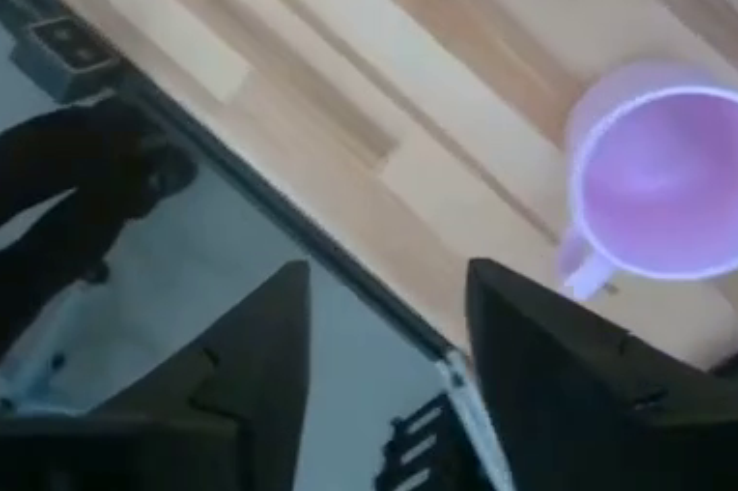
Advance the TCP 10 cm along its approach direction: would it remain short of the pink mug at column 684, row 184?
Yes.
Tell me whether the pink mug at column 684, row 184 is left or right of the end effector.
Right.
